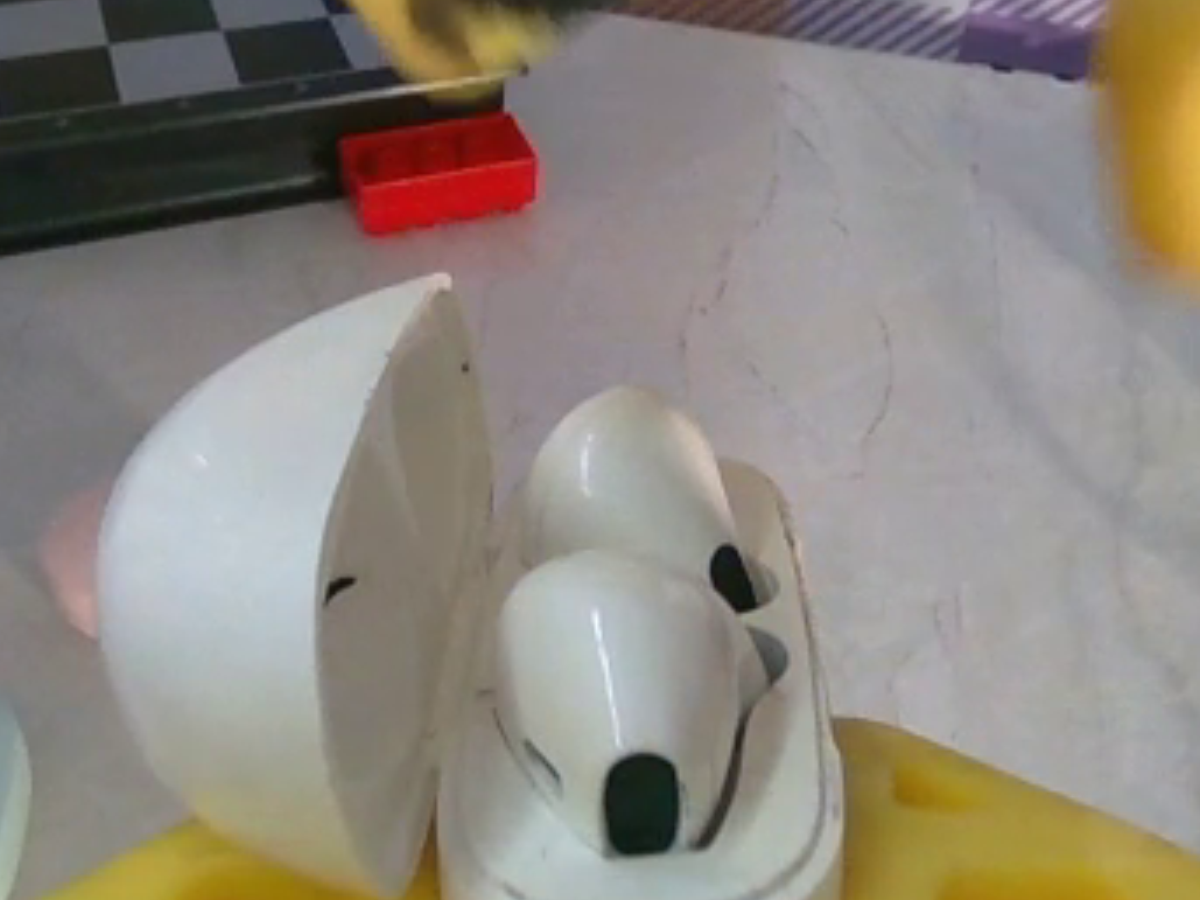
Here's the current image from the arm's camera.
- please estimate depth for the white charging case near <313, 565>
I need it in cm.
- 5.9 cm
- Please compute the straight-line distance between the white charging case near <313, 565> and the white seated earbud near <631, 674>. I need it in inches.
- 0.6 in
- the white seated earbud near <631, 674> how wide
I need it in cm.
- 1.3 cm
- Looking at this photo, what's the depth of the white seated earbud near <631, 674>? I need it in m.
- 0.065 m
